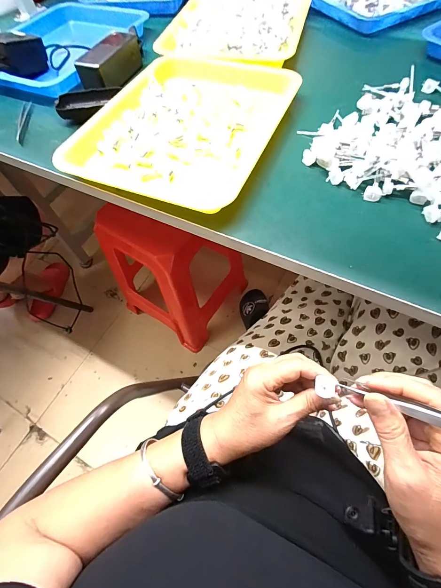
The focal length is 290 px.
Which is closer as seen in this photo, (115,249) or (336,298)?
(336,298)

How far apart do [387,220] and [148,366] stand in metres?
0.901

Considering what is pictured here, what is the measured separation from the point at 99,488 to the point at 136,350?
0.818 m

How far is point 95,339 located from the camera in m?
1.084

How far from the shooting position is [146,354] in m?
1.058

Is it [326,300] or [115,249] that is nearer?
[326,300]

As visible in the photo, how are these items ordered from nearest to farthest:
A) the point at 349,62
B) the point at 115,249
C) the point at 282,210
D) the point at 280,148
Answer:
the point at 282,210 → the point at 280,148 → the point at 349,62 → the point at 115,249

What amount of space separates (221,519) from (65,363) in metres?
0.990

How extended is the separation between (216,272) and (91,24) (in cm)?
72.3

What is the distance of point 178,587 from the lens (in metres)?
0.189

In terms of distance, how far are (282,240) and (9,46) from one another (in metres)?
0.614

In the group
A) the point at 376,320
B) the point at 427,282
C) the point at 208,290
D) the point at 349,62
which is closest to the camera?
the point at 427,282

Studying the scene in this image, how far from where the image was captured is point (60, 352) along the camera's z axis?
106.8 cm

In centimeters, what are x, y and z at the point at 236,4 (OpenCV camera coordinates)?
(2.9, -53.9, 53.4)

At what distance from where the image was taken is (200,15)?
1.863ft

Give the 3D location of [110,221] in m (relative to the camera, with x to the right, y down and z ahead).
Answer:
(-0.278, -0.184, 0.725)

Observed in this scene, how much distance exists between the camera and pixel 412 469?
0.198 m

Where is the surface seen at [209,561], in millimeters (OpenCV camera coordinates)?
(-8, 191, 205)

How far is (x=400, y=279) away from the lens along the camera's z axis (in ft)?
0.970

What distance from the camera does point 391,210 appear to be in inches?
13.43

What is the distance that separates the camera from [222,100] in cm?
46.7

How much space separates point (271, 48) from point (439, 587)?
0.745 m

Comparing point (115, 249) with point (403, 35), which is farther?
point (115, 249)
